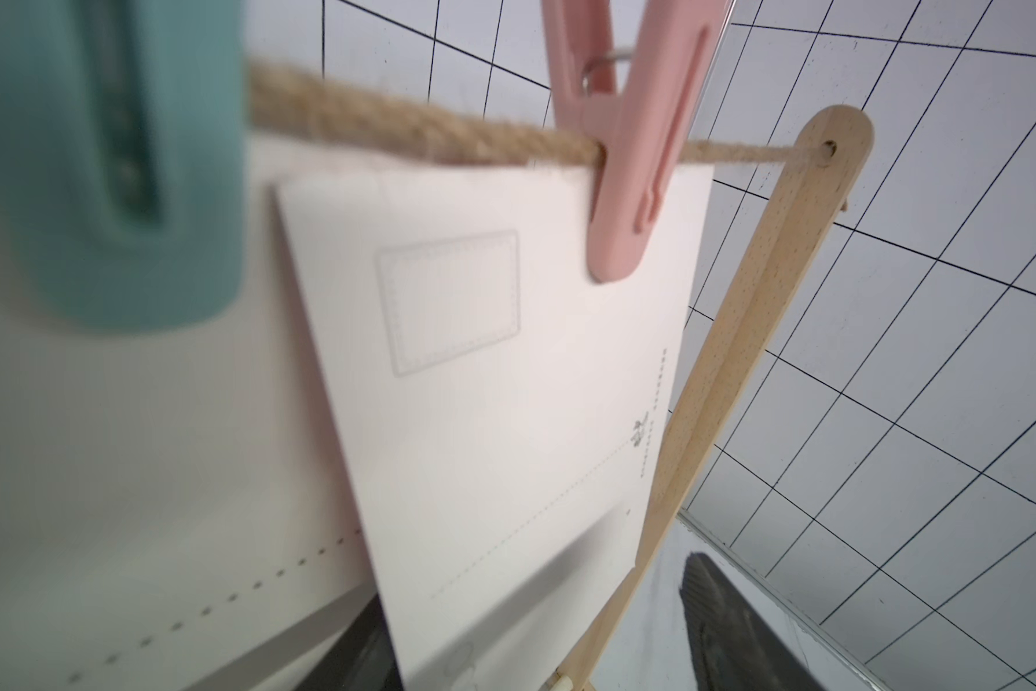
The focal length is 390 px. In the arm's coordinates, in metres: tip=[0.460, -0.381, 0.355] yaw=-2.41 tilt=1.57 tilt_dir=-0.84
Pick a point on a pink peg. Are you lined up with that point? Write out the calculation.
Pink peg: pixel (630, 181)
Going straight down, the gripper lands at: (546, 568)
Error right in the image ≈ -0.009 m, after correcting for the viewing angle (in raw pixels, the point is right of the landing spot)
Error up in the image ≈ 0.005 m
Image right, in the arm's axes = (cos(yaw), sin(yaw)) = (cos(-2.41), sin(-2.41)) = (-0.744, -0.668)
Image up, in the arm's axes = (-sin(yaw), cos(yaw)) = (0.668, -0.744)
Move = error right × image right + error up × image up = -0.009 × (-0.744, -0.668) + 0.005 × (0.668, -0.744) = (0.010, 0.002) m
New position = tip + move = (0.460, -0.381) + (0.010, 0.002) = (0.470, -0.379) m
Distance to move = √(0.010² + 0.002²) = 0.010 m
Lined up (within 0.02 m)? 0.010 < 0.02, so yes
